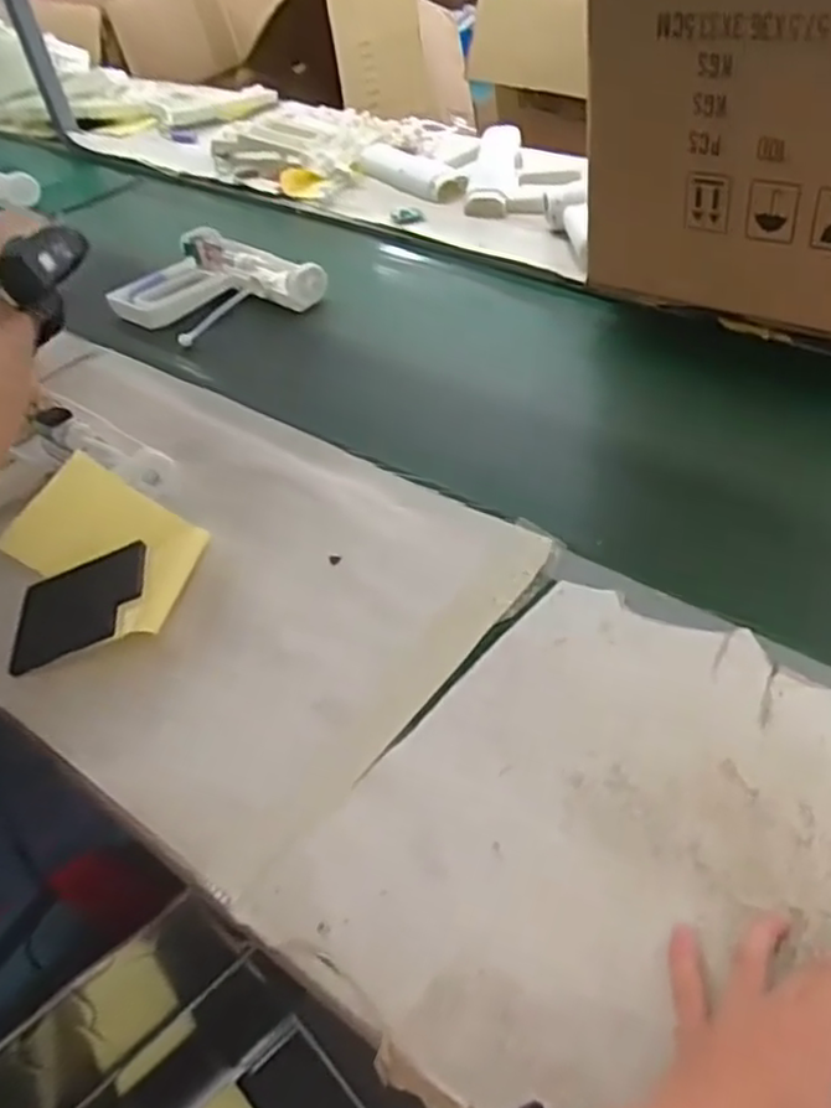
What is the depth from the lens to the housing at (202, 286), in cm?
105.2
